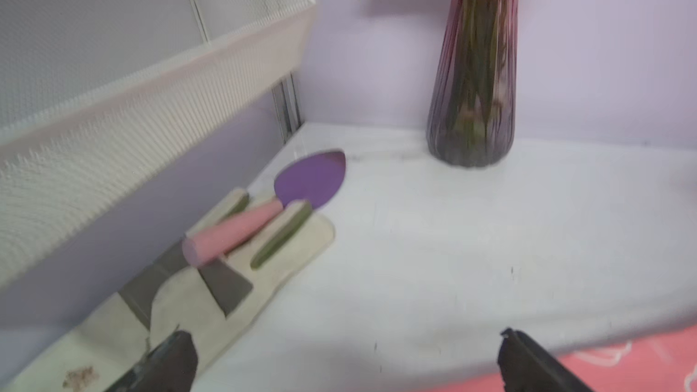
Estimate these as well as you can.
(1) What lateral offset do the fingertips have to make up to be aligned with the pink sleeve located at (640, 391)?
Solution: right by 0.177 metres
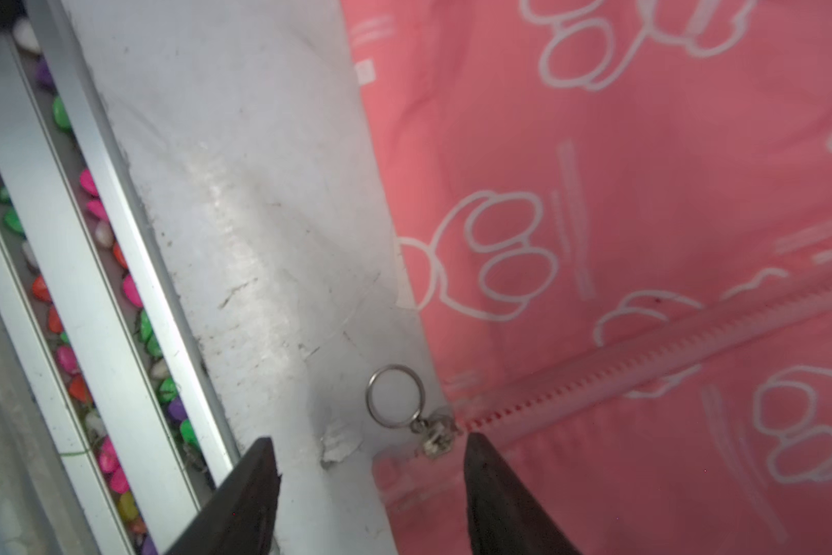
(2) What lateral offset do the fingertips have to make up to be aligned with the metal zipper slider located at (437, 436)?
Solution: right by 0.024 metres
